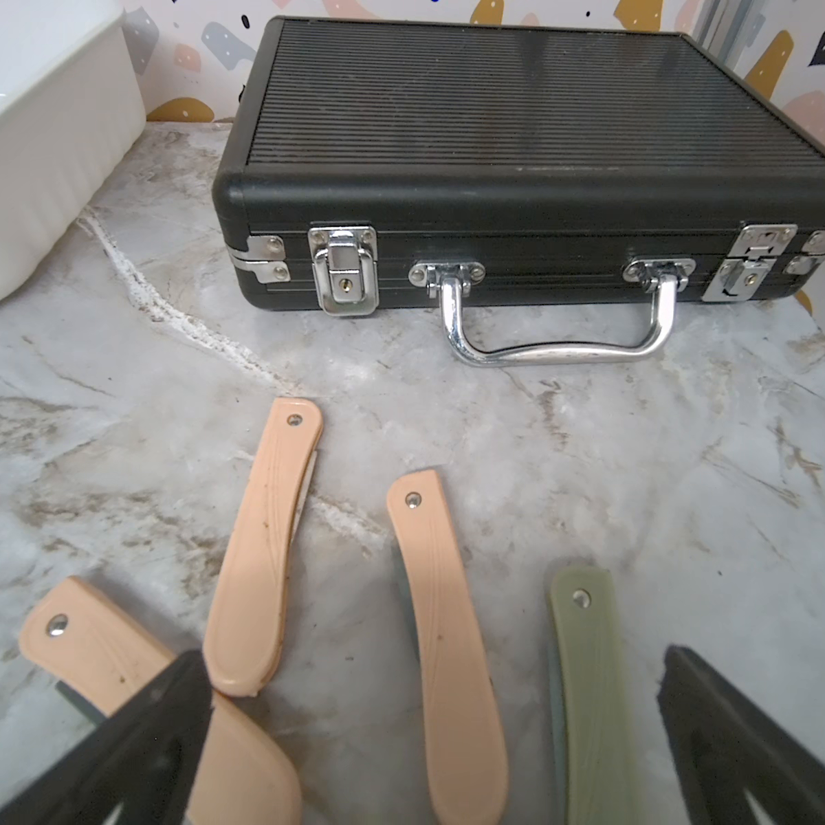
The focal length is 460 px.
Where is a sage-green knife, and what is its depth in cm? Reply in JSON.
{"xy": [584, 699], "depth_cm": 13.5}
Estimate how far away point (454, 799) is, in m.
0.12
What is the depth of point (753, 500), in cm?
18.7
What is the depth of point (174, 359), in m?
0.21
